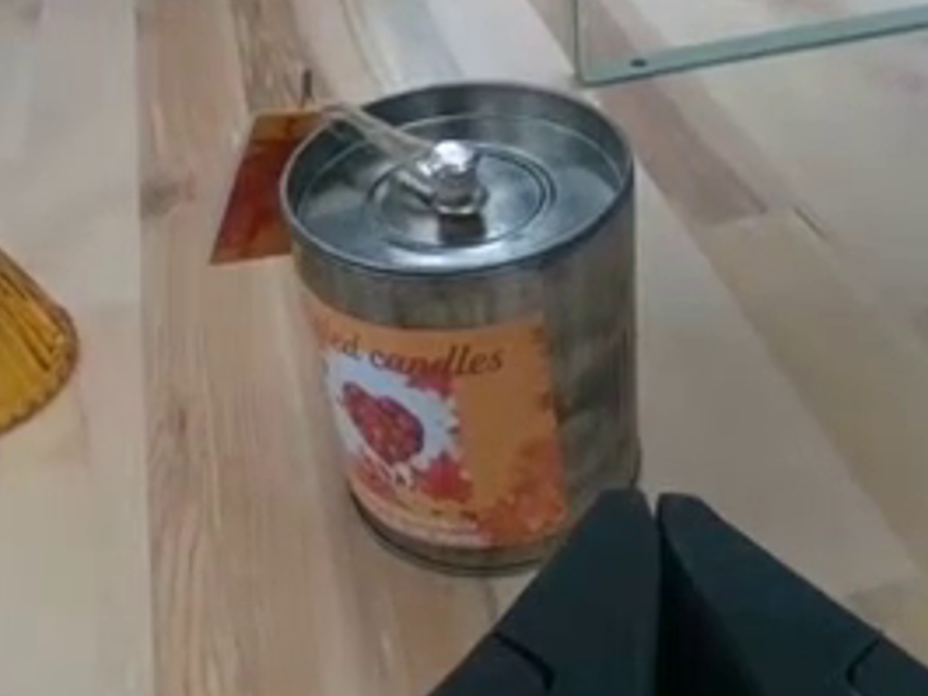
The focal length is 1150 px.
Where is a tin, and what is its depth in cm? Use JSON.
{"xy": [467, 236], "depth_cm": 22.6}
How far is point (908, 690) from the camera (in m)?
0.066
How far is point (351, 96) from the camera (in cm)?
45.6
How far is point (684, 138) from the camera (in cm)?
41.7
